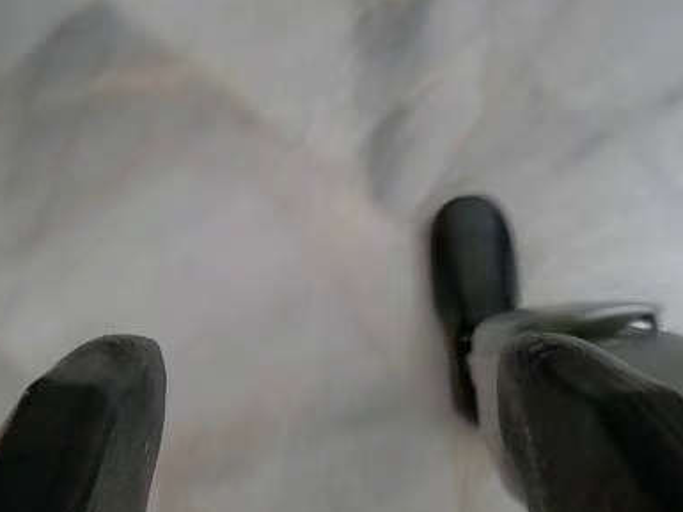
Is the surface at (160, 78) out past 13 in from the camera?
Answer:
Yep.
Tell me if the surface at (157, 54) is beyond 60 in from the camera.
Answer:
Nope.
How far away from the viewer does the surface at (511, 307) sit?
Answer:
Somewhere near 24.5 in.
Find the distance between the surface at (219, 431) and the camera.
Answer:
I'd say 25.4 in.
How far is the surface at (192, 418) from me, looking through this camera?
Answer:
Looks like 25.5 in.
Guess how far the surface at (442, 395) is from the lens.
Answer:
I'd say 25.2 in.
